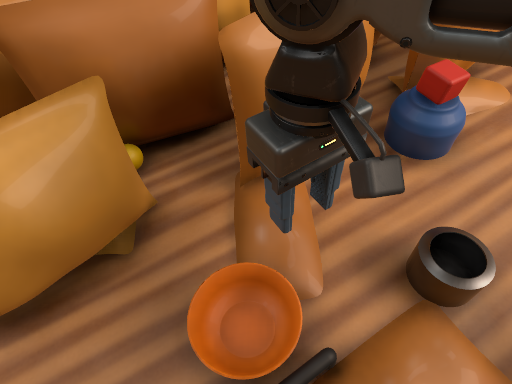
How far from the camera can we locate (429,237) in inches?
15.32

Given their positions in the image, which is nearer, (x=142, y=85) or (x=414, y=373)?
(x=414, y=373)

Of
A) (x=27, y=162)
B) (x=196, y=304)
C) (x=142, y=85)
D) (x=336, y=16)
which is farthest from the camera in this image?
(x=142, y=85)

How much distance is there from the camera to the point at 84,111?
34.3cm

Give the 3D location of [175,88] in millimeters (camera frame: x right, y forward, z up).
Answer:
(-122, 502, 157)

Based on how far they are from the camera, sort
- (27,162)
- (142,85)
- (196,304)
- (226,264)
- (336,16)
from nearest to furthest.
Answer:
(336,16)
(27,162)
(196,304)
(226,264)
(142,85)

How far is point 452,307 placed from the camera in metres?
0.388

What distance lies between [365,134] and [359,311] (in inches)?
8.62

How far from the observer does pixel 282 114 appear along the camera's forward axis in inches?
9.22

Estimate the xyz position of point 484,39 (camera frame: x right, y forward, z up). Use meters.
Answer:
(0.106, 0.153, 0.070)

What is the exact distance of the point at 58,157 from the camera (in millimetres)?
327

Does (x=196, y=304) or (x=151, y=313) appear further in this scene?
(x=151, y=313)

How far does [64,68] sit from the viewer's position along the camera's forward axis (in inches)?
17.24

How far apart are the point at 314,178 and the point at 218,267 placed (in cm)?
18.0

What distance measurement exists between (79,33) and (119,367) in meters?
0.406

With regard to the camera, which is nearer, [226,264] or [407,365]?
[407,365]

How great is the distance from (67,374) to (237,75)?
14.94 inches

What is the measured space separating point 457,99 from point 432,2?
1.344 feet

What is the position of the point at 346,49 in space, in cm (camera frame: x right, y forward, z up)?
(5.5, 20.0, 8.6)

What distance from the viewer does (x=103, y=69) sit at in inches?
17.59

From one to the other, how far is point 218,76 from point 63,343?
0.429 meters

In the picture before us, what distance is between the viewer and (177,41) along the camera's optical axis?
0.463 meters

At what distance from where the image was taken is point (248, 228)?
452mm
